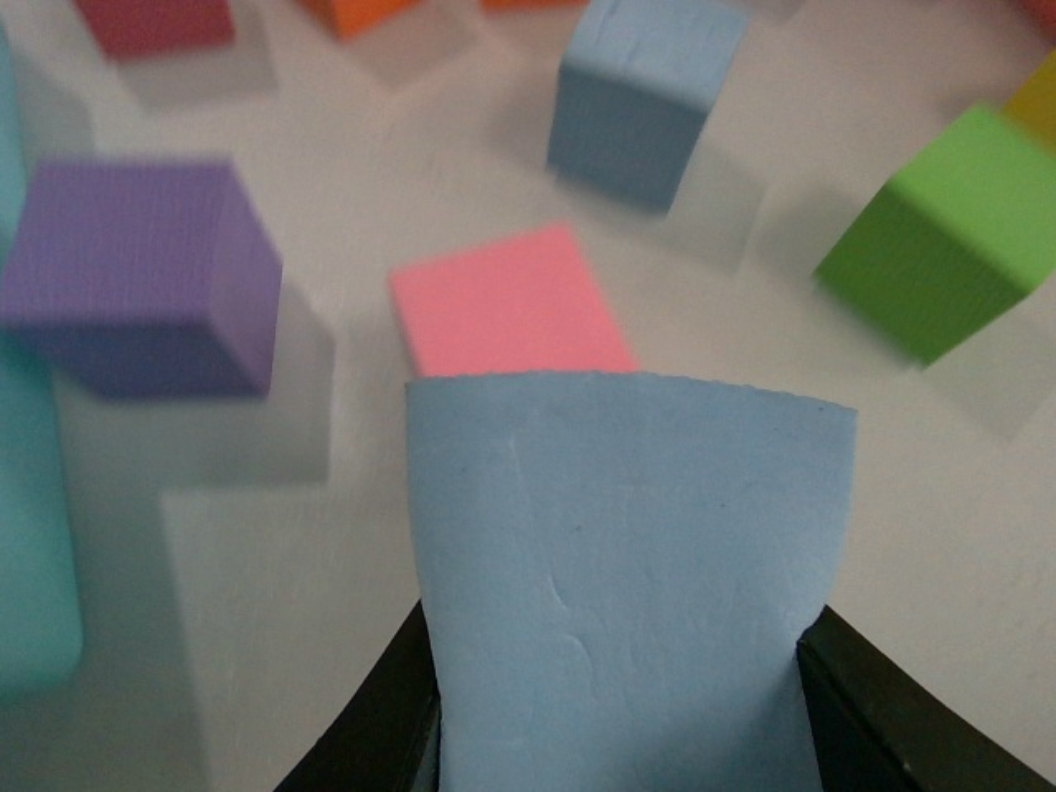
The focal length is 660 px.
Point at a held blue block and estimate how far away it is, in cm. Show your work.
Pixel: (617, 570)
Edge pixels: (419, 582), (832, 582)
Size in the image = 832 - 419 = 413 px
Real size ≈ 4.9 cm
Depth = focal length × real size / size in the image = 660 × 4.9 / 413 = 7.8 cm
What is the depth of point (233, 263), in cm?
20.6
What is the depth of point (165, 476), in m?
0.231
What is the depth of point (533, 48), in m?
0.327
